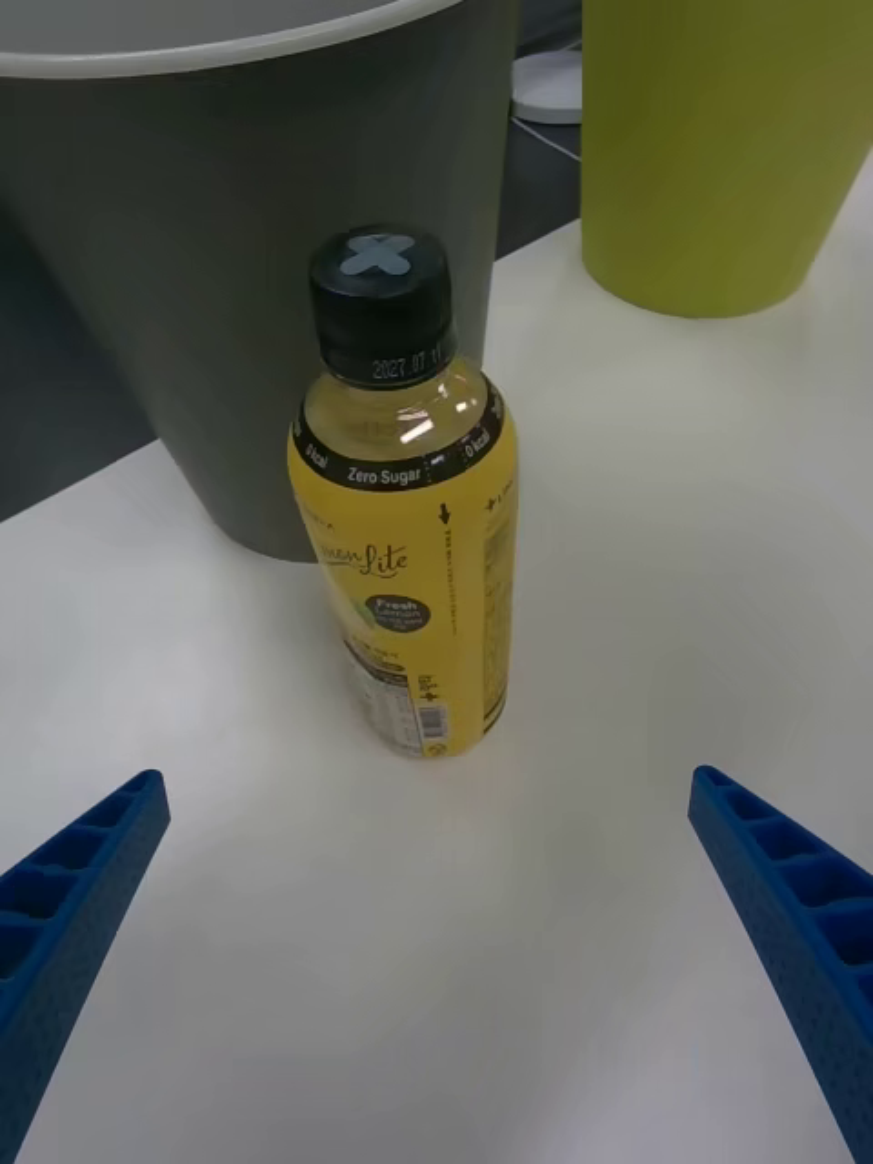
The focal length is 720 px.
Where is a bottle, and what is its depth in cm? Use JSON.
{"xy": [408, 482], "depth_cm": 17.0}
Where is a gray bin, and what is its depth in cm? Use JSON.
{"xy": [191, 237], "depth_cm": 21.0}
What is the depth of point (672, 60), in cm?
35.1
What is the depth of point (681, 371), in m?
0.435
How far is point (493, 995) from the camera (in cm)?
25.1
